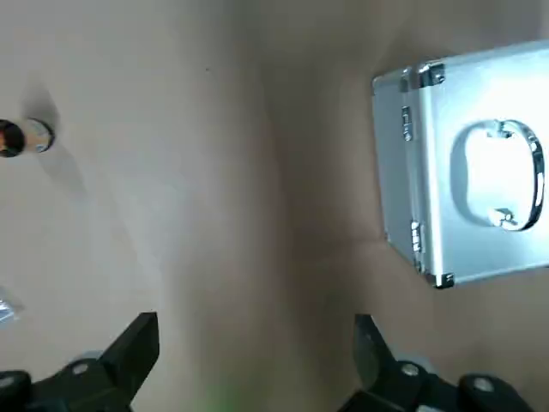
Operator: To push the chrome carrying handle @ [502, 218] closer to the small chrome latch @ [407, 119], which way in the camera image should the gripper shove it, right or left?
Robot: Left
Operator: If the photo were rotated 180 degrees, which side of the chrome carrying handle @ [502, 218] would the small chrome latch @ [407, 119] be on, right or left?
Robot: Right
